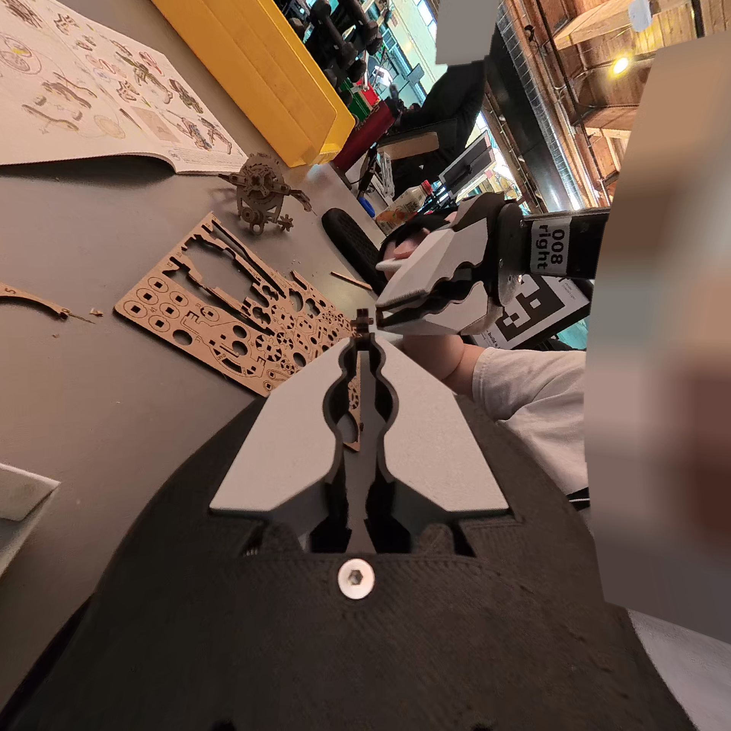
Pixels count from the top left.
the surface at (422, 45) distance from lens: 464.6 cm
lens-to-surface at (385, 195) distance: 132.1 cm
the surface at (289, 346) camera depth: 23.8 cm
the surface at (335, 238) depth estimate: 44.9 cm
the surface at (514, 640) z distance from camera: 4.4 cm
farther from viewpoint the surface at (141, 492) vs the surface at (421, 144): The surface at (421, 144)
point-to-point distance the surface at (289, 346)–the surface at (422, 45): 660.1 cm
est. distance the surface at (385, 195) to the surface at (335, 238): 103.8 cm
